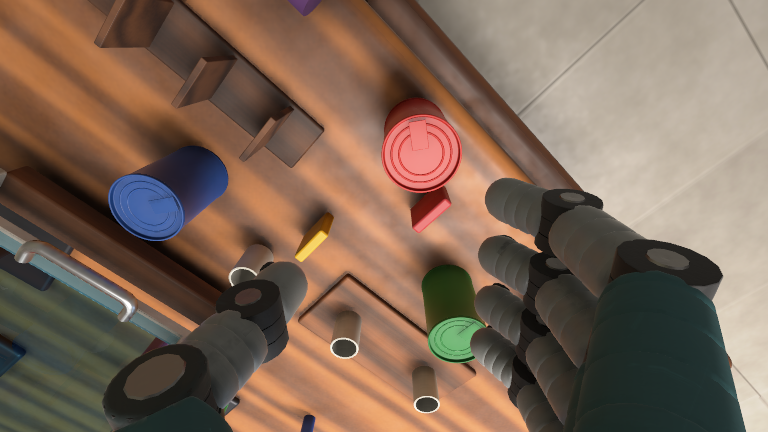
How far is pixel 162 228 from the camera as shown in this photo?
338 mm

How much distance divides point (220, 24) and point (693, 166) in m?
1.443

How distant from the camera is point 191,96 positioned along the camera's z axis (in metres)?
0.317

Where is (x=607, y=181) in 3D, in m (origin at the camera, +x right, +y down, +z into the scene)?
(0.758, -0.117, 1.200)

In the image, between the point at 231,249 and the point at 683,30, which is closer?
the point at 231,249

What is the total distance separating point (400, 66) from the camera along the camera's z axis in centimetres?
35.9

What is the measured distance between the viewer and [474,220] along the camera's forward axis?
0.433m

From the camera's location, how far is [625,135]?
113.2 centimetres

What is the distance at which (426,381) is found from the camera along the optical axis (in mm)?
501

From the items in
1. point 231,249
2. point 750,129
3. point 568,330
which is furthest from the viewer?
point 750,129

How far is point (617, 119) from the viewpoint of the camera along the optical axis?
1.111 meters

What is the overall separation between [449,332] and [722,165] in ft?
4.388

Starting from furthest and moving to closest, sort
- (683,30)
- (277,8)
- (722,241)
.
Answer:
(722,241), (683,30), (277,8)

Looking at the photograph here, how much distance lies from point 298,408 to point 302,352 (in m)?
0.130

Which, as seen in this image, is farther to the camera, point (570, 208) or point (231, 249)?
point (231, 249)

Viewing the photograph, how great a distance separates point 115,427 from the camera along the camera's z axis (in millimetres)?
81

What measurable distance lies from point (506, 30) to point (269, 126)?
946 mm

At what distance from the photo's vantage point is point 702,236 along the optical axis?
1.282 meters

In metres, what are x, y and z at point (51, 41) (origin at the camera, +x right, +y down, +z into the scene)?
(-0.335, -0.176, 0.357)

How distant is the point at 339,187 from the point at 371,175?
0.135 feet

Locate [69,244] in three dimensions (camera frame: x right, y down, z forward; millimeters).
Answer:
(-365, 33, 411)

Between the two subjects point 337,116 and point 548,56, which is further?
point 548,56

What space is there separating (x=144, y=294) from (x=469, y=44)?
999 mm
